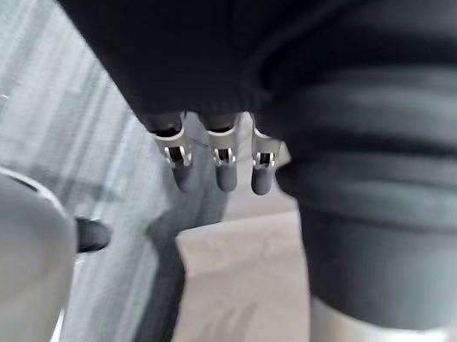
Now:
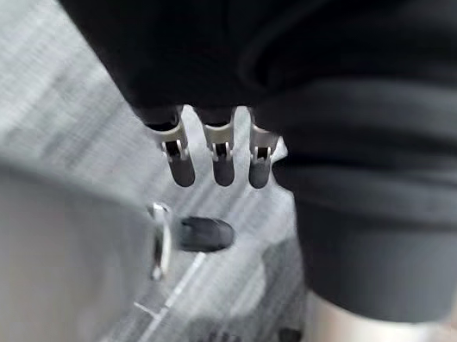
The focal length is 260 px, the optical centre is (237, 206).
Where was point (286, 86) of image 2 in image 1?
on the gripper
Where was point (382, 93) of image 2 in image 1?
on the gripper
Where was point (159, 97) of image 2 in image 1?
on the gripper
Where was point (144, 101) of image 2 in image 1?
on the gripper
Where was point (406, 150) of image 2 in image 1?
on the gripper
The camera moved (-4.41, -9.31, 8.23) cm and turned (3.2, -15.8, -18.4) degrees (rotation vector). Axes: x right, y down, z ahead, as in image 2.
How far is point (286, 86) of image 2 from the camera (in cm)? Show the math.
Match in image 1: it moves with the camera, so can't triangulate
Depth by eye ≈ 6.0 cm
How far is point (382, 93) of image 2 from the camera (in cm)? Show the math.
Match in image 1: it moves with the camera, so can't triangulate
Depth by eye ≈ 5.0 cm
